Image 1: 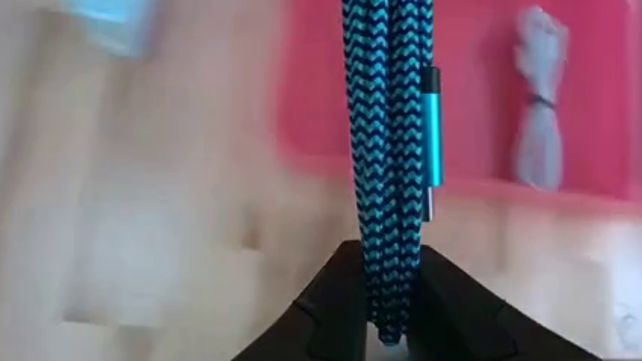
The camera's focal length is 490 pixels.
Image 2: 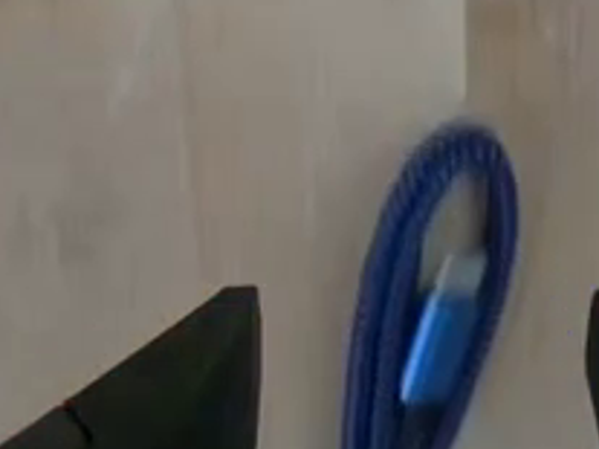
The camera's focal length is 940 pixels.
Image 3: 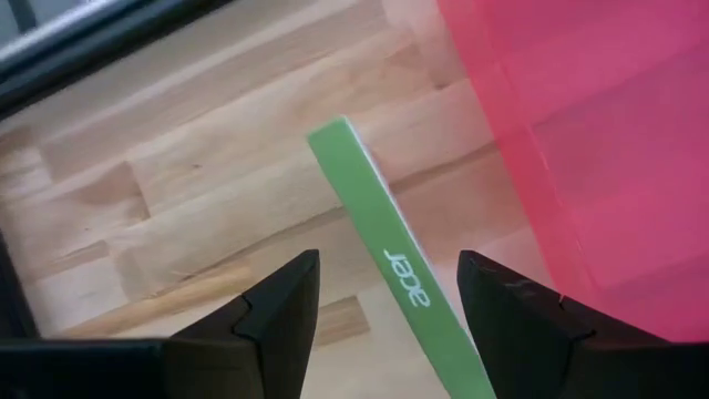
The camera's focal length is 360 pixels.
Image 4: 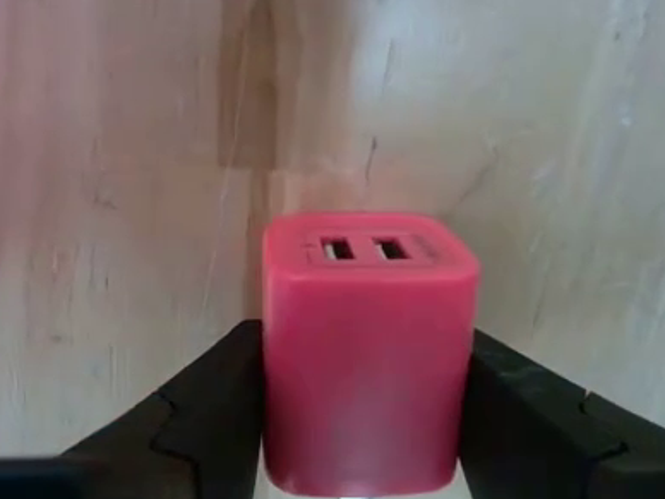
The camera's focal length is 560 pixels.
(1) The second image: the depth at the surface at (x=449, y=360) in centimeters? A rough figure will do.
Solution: 15cm or so.
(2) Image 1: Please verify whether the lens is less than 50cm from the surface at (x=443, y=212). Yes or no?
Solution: yes
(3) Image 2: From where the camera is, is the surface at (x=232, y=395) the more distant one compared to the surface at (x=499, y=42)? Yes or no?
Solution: no
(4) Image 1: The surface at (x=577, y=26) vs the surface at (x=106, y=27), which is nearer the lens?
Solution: The surface at (x=106, y=27), by the look of it.
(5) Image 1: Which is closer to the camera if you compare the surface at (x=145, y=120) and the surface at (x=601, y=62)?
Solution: The surface at (x=145, y=120) is closest.
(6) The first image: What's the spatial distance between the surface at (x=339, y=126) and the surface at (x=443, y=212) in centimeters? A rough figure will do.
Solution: About 8cm.
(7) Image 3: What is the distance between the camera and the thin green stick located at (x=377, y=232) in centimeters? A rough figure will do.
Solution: About 12cm from the camera.
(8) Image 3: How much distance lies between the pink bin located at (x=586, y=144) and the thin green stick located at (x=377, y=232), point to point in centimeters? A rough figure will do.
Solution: My estimate is 14cm.
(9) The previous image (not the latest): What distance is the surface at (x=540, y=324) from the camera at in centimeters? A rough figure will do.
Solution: 7cm from the camera.
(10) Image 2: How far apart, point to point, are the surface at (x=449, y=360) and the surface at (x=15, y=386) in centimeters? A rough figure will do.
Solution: About 7cm, straight-line.
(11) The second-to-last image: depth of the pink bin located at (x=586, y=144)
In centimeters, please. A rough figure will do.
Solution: Looks like 19cm.
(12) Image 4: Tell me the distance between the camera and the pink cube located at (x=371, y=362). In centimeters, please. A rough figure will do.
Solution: It's 8cm away.
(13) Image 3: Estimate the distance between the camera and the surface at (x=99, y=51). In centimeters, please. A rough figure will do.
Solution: The depth is 21cm.
